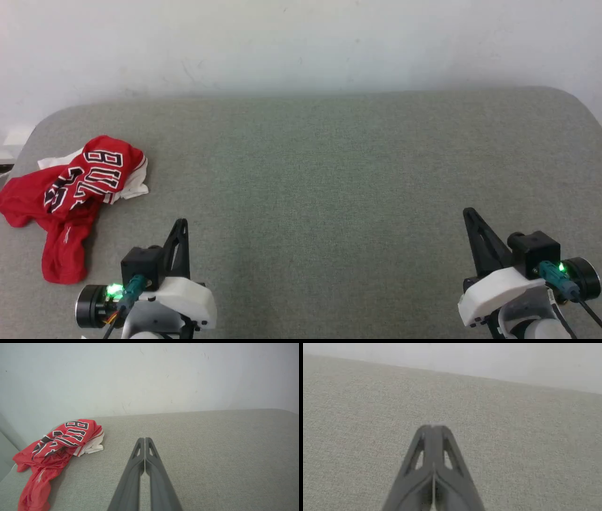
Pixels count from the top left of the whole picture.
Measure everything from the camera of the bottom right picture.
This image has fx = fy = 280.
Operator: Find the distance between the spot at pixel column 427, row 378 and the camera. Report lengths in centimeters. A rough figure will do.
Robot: 46 cm
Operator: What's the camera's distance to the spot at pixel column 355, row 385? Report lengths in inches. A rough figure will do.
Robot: 16 in
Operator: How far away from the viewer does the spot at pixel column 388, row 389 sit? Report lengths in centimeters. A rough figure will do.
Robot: 41 cm
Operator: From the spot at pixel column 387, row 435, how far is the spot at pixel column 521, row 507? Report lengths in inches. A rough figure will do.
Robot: 6 in
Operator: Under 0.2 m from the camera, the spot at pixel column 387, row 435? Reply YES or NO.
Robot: NO
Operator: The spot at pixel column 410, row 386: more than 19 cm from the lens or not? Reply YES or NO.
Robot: YES
